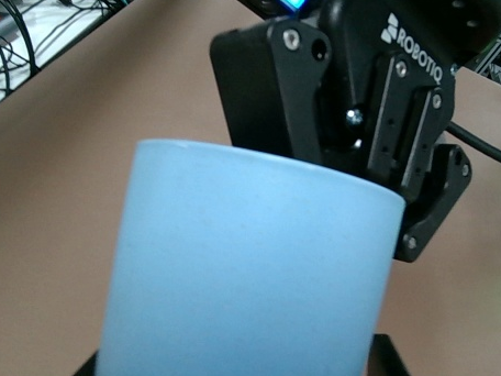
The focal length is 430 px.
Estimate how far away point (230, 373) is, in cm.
9.1
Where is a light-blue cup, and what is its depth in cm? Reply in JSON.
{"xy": [252, 263], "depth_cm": 9.1}
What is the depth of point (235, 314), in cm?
9.1
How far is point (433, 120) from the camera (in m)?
0.171
